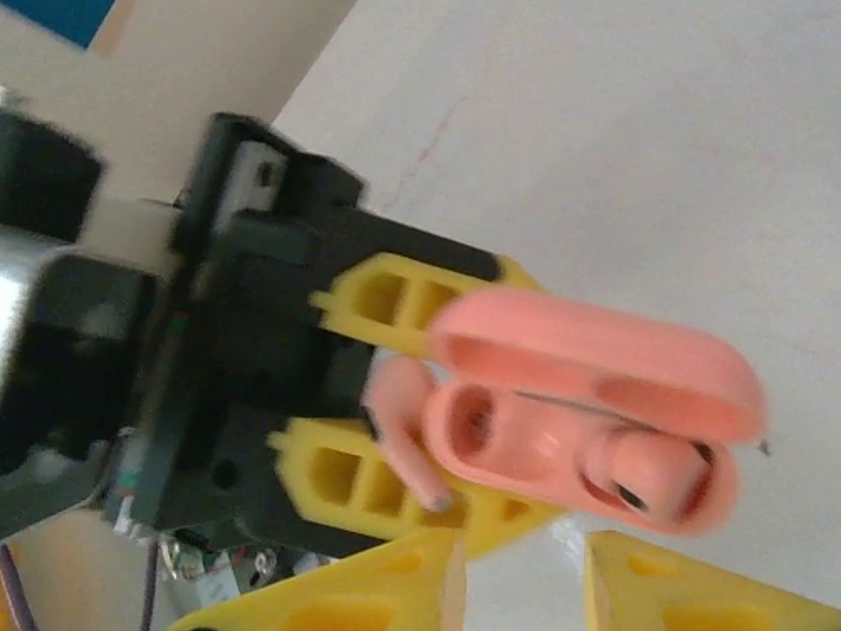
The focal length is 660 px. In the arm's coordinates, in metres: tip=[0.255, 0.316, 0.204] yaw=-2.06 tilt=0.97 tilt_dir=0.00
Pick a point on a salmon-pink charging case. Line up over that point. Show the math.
Salmon-pink charging case: at (576, 406)
Going straight down, the gripper lands at: (817, 559)
Offset right in the picture ≈ -0.005 m
Offset up in the picture ≈ 0.027 m
Picture right, in the arm's axes = (cos(yaw), sin(yaw)) = (cos(-2.06), sin(-2.06)) = (-0.470, -0.883)
Picture up, in the arm's axes = (-sin(yaw), cos(yaw)) = (0.883, -0.470)
Move = offset right * picture right + offset up * picture up = -0.005 * (-0.470, -0.883) + 0.027 * (0.883, -0.470) = (0.026, -0.008) m
Goal = tip + move = (0.255, 0.316) + (0.026, -0.008) = (0.281, 0.308) m
Distance to move = sqrt(0.026^2 + (-0.008)^2) = 0.027 m
Lined up to begin with (within 0.02 m)? 0.027 >= 0.02, so no
